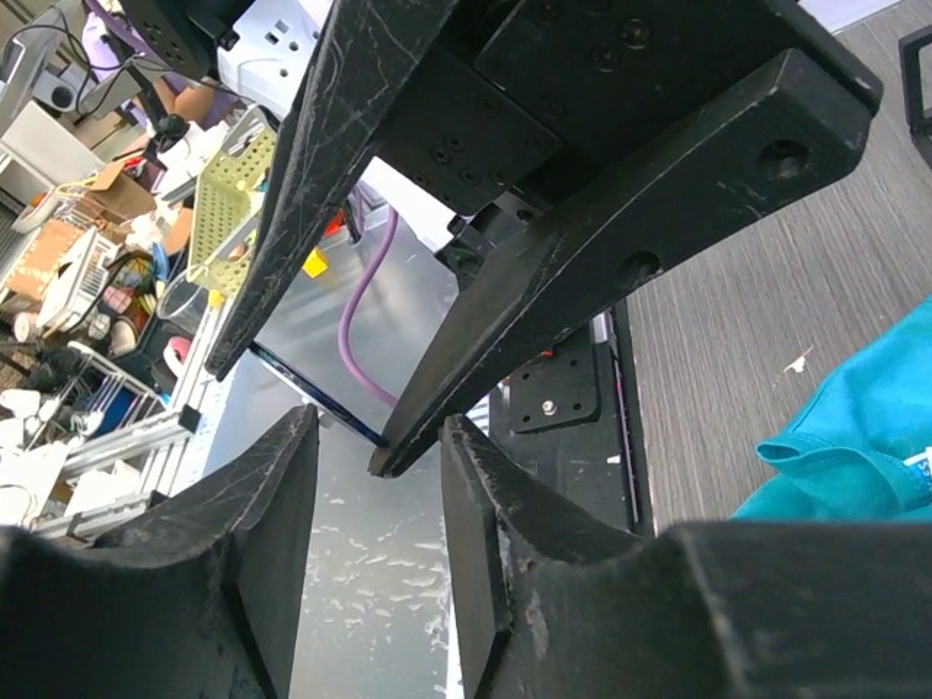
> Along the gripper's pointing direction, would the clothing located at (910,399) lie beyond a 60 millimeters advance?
yep
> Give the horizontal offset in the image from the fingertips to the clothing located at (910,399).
Maybe 0.289 meters to the right.
